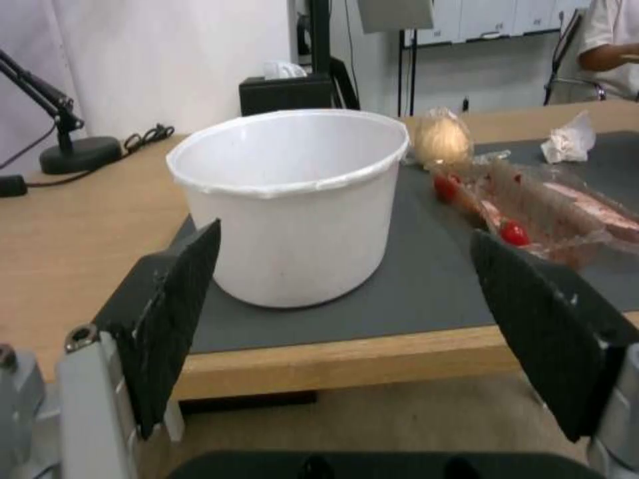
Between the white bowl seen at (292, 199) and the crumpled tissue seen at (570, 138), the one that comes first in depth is the white bowl.
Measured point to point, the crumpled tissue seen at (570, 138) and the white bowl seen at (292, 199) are 49.9 centimetres apart.
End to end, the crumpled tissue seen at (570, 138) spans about 8.9 centimetres.
